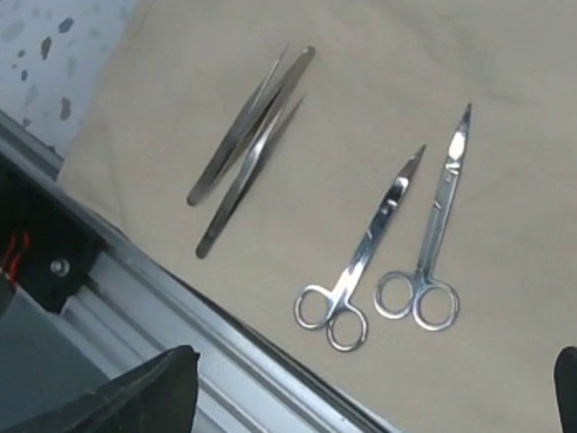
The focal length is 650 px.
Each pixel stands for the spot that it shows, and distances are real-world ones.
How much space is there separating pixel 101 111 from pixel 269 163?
0.162 m

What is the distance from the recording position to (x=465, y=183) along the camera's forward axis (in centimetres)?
37.7

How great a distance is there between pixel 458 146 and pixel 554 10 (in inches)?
3.71

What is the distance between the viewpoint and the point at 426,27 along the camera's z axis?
0.408 meters

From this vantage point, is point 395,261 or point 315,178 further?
point 315,178

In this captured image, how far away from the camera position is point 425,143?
0.394 metres

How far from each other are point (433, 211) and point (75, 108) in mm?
317

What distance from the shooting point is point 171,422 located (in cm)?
13.0

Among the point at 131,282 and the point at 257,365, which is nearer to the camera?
the point at 257,365

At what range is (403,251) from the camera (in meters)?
0.388

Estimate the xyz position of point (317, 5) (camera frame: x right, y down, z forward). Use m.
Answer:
(0.021, -0.140, 0.453)

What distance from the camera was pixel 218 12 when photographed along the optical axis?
0.496 meters

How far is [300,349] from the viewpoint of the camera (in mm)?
409

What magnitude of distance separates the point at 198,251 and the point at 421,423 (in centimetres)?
19.5

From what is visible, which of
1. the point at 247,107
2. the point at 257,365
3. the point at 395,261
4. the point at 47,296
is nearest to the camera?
the point at 395,261

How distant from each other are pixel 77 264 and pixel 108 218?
41 millimetres

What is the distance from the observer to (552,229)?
0.345 meters

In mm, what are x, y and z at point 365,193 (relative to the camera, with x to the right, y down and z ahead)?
(49, -14, 408)

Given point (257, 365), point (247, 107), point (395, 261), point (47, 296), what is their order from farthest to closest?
point (47, 296), point (247, 107), point (257, 365), point (395, 261)

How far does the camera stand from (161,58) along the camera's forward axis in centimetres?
51.5

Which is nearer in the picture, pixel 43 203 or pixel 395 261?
pixel 395 261

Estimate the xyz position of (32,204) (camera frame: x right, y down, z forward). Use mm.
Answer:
(-196, -7, 538)

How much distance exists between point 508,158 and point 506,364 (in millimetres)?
117
